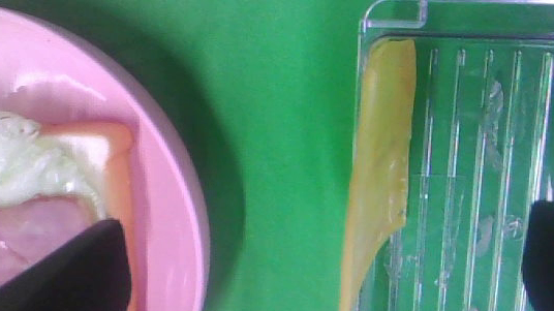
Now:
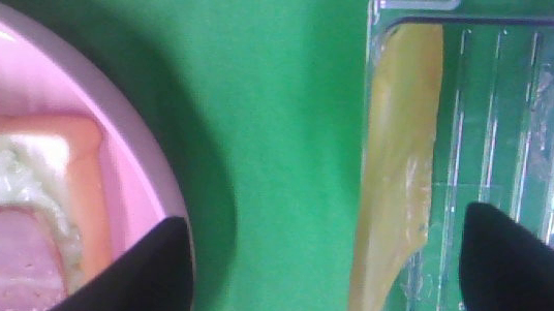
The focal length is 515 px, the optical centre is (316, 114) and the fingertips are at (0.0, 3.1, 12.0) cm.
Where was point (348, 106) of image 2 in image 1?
[341, 112]
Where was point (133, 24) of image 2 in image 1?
[166, 46]
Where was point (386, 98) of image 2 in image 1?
[370, 102]
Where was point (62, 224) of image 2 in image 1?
[100, 210]
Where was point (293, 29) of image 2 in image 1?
[296, 48]
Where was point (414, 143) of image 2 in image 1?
[394, 140]
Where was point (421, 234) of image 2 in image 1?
[400, 217]
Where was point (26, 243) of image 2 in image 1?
[68, 228]
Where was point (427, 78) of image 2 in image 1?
[403, 85]
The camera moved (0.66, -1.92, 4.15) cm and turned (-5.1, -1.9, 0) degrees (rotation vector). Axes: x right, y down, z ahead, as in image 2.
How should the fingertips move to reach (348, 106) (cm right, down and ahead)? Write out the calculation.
Same point in image 1: (341, 112)
Lens distortion: small
Without the rotation = (341, 112) rotated by (5.1, 1.9, 0) degrees = (358, 66)
Parallax in y = 66 - 106 = -40 px
Pixels from centre = 66 - 114 = -48 px
Depth = (focal length × move down - pixels from centre × move ahead) / parallax = (515 × (-1.92) - (-48) × 4.15) / (-40) = (-988.8 - (-199.2)) / (-40) = -789.6 / (-40) = 19.7 cm
Right of the camera = (x - centre x) × depth / focal length = (348 - 316) × 19.7 / 515 = 1.2 cm
Down from the camera = (y - centre y) × depth / focal length = (106 - 114) × 19.7 / 515 = -0.3 cm
From the fingertips = (right, down, depth) - fingertips = (1.2, -0.3, 19.7) - (0.0, 3.1, 12.0) = (1.2, -3.4, 7.7) cm
Would closing now pinch that exact spot? no
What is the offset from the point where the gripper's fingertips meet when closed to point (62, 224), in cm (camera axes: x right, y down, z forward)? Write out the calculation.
Same point in image 1: (100, 210)
Lens distortion: small
Without the rotation = (100, 210) rotated by (5.1, 1.9, 0) degrees = (122, 162)
Parallax in y = 162 - 224 = -62 px
Pixels from centre = 162 - 114 = 48 px
Depth = (focal length × move down - pixels from centre × move ahead) / parallax = (515 × (-1.92) - 48 × 4.15) / (-62) = (-988.8 - 199.2) / (-62) = -1188 / (-62) = 19.2 cm
Right of the camera ≈ -9.3 cm
Down from the camera ≈ 4.1 cm
From the fingertips = (right, down, depth) - fingertips = (-9.3, 4.1, 19.2) - (0.0, 3.1, 12.0) = (-9.3, 1.0, 7.2) cm
Would closing now pinch that exact spot? no
